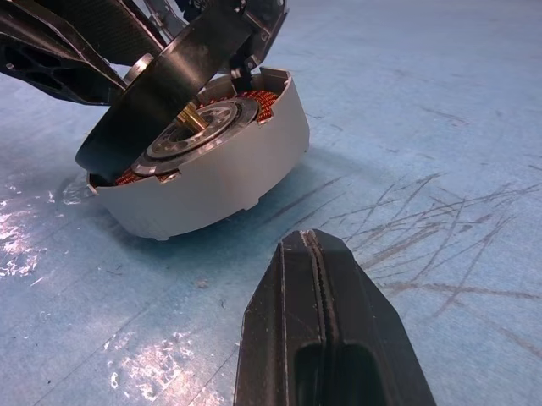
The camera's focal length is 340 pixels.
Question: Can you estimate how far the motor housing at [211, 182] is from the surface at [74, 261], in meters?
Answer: Best guess: 0.080 meters.

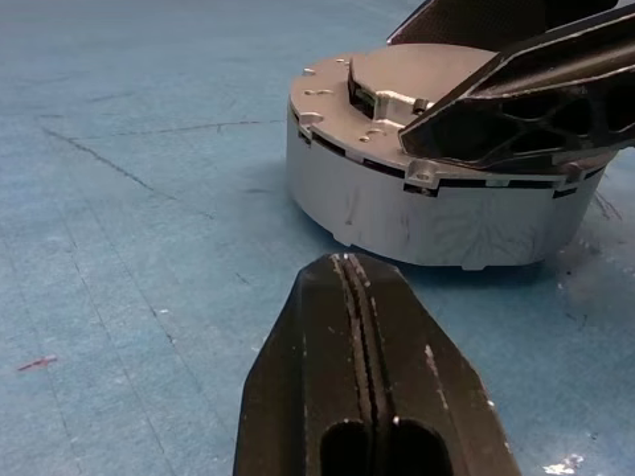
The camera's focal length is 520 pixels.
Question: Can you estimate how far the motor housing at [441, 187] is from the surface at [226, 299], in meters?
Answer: Best guess: 0.061 meters.

